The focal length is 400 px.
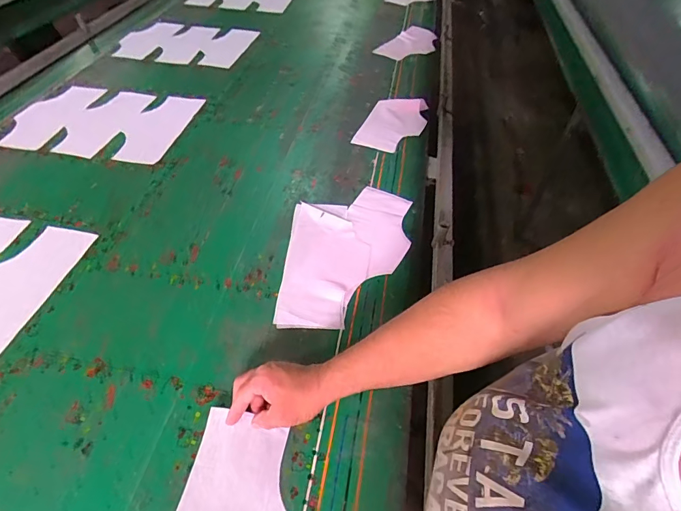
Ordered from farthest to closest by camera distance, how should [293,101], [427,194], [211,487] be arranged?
1. [293,101]
2. [427,194]
3. [211,487]

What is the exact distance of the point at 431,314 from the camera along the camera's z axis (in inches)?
17.97

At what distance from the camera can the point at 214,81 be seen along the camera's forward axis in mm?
1383

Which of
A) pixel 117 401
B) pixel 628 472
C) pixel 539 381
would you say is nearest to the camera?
pixel 628 472

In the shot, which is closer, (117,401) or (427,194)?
(117,401)

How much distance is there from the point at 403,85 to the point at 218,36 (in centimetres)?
80.8

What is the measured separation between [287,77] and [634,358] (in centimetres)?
129.7

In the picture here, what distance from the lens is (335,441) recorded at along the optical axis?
55.6 centimetres

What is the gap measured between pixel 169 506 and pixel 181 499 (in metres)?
0.016

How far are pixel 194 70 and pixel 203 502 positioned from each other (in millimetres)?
1304

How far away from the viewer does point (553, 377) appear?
0.329 metres

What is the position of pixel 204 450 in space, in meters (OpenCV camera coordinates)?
(-0.181, 0.259, 0.536)

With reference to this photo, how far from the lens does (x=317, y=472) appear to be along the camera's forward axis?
0.532 m

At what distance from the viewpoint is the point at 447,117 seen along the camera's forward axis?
110.2 cm

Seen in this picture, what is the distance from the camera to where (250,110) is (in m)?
1.178

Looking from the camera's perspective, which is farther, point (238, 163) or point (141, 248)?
point (238, 163)

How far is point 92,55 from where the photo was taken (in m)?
1.412

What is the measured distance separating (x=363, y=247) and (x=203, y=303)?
31.9 centimetres

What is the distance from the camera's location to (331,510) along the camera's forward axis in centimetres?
50.7

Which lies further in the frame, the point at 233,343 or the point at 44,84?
the point at 44,84

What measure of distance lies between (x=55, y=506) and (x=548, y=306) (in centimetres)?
61.9

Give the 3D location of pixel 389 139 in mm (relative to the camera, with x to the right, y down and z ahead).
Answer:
(129, -308, 1071)

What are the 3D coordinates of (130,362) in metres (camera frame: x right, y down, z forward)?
(-0.329, 0.168, 0.629)
